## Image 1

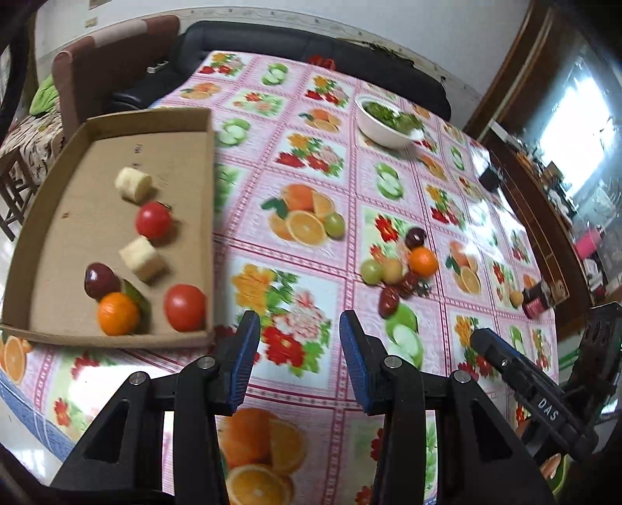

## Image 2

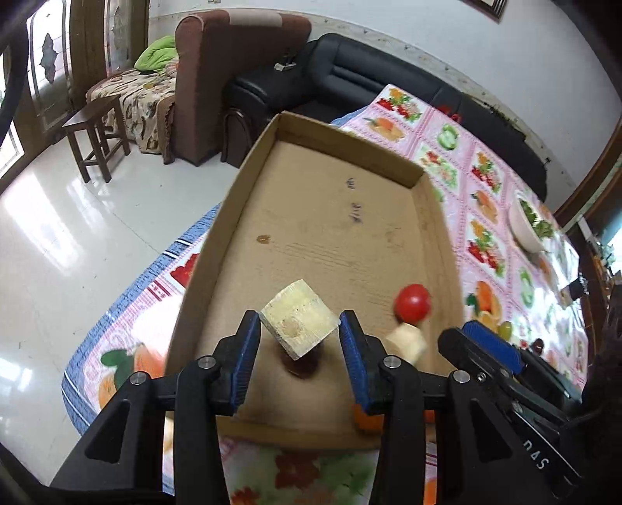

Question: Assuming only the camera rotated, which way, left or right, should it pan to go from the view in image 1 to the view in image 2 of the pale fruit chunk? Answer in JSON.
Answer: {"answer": "left"}

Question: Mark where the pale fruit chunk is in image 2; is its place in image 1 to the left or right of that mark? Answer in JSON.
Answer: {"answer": "left"}

